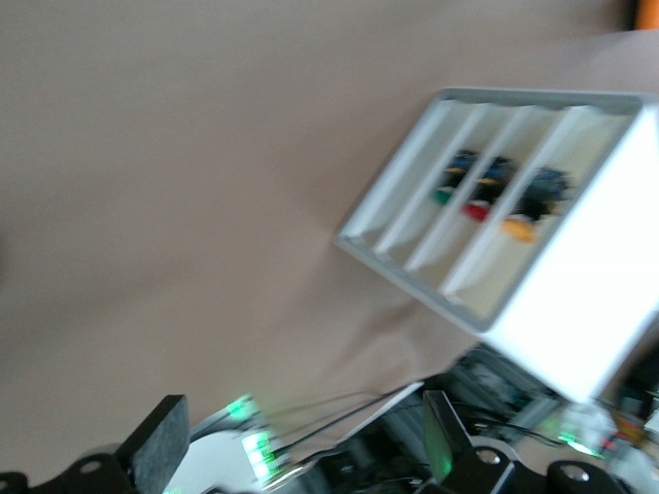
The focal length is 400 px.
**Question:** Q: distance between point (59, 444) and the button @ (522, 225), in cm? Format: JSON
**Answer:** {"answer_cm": 63.0}

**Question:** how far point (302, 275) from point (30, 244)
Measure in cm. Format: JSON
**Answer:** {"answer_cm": 33.5}

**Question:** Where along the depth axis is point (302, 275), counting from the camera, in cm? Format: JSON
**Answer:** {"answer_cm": 60.7}

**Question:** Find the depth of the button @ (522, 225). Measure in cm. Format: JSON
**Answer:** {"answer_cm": 41.7}

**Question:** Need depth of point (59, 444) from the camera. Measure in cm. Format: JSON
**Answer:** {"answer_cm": 51.6}

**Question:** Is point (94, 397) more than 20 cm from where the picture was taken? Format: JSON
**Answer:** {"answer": true}

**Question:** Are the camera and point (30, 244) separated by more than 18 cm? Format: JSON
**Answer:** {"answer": true}

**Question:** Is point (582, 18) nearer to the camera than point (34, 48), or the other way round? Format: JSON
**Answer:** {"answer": "point (34, 48)"}

